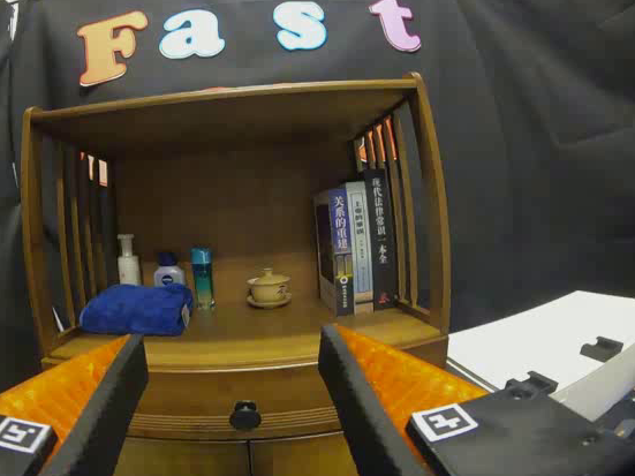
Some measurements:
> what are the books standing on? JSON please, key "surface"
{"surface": "wooden shelf"}
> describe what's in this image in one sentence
A two-fingered gripper with orange pads faces an open wooden cabinet holding a folded cloth, some bottles, a lidded cup and a few upright books, with letters spelling "Fast" on the dark backdrop above.
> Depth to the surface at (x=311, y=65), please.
141.0 centimeters
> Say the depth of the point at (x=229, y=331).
61.7 centimeters
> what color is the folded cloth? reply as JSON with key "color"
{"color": "blue"}
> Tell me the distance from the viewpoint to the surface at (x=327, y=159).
85.5 centimeters
